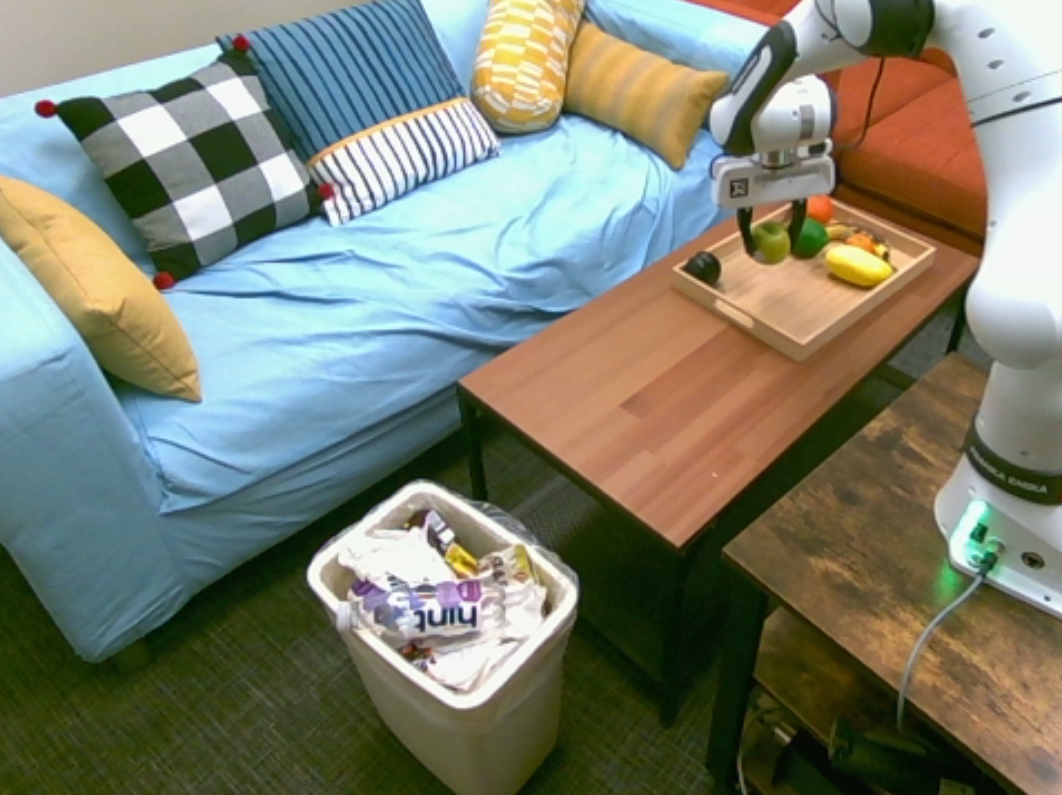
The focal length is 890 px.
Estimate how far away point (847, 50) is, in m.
1.043
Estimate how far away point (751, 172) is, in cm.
138.5
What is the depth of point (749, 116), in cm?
117.8
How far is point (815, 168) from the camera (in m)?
1.410
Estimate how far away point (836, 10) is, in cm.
101.2
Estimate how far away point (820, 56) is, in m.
1.061
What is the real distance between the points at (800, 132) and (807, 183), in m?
0.194
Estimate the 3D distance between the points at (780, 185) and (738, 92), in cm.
26.3
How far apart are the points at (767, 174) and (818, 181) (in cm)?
8.9
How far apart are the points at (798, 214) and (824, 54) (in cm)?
42.8
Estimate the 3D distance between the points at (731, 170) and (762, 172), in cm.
5.2
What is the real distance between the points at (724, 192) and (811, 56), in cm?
35.9
